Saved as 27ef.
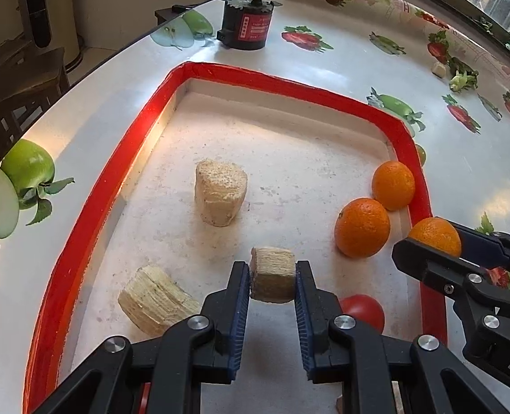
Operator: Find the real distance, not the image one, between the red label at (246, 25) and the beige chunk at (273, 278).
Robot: I'd say 27.8 cm.
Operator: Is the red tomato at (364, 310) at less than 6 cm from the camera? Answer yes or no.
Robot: No
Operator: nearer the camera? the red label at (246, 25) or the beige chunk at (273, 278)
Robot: The beige chunk.
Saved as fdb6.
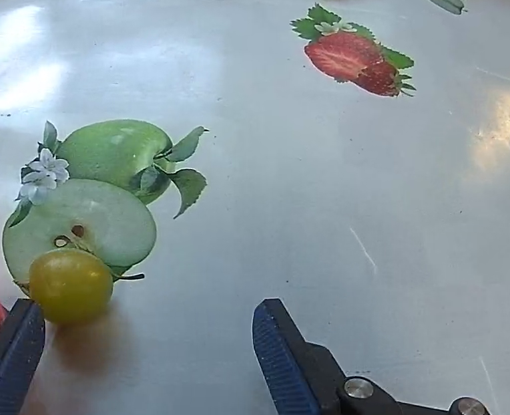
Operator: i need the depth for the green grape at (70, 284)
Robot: Its depth is about 11.7 cm.
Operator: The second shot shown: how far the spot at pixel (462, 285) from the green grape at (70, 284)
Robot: About 15.6 cm, straight-line.
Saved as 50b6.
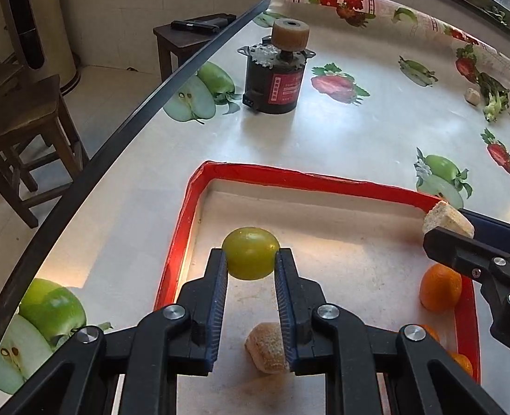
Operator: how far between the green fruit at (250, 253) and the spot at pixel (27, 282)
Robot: Just about 14.5 cm.
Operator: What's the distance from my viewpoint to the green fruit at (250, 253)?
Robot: About 12.8 cm.
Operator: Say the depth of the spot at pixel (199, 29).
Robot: Roughly 95.0 cm from the viewpoint.
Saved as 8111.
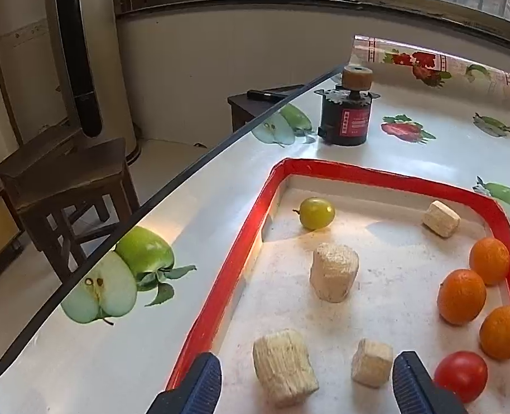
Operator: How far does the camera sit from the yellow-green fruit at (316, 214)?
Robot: 26.1 cm, roughly.
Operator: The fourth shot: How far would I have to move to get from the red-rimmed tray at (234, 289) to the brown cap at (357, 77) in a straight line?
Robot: That's roughly 26.7 cm.
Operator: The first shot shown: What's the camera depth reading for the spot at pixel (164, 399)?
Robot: I'd say 5.0 cm.
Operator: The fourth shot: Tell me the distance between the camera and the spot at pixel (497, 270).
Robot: About 20.0 cm.
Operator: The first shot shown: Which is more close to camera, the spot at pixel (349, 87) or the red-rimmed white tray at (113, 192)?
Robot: The red-rimmed white tray at (113, 192) sits closer.
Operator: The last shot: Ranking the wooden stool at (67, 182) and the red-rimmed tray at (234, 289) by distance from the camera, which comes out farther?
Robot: I'd go with the wooden stool.
